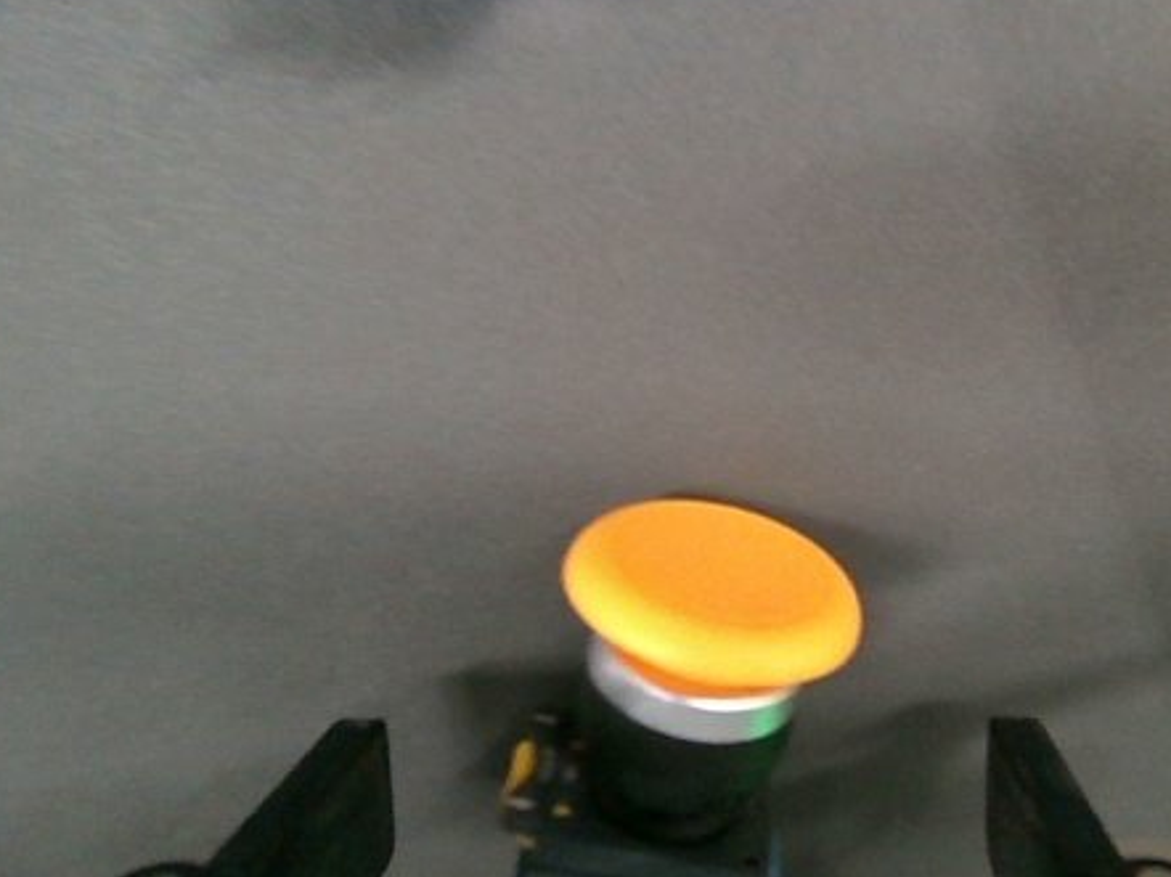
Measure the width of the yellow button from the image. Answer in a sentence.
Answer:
I'd say 39 millimeters.
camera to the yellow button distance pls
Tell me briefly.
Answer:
Somewhere near 130 millimeters.
